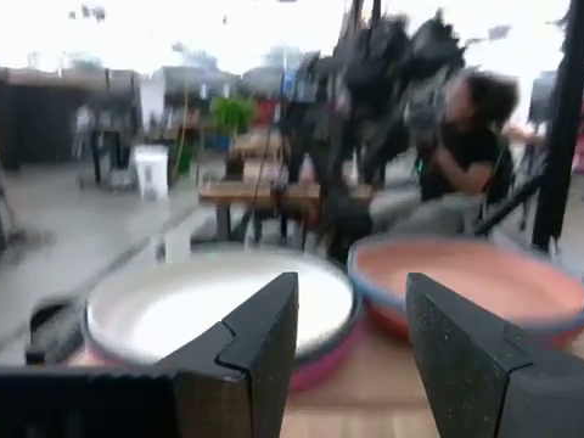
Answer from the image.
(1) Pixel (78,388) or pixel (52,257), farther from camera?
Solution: It would be pixel (52,257).
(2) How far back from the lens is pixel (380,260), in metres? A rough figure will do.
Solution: It's 0.4 m away.
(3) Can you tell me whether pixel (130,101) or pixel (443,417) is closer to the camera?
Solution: Pretty sure it's pixel (443,417).
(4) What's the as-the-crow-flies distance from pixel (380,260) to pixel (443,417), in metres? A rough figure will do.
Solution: My estimate is 0.3 m.
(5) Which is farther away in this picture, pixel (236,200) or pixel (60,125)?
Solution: Pixel (60,125) is further away.
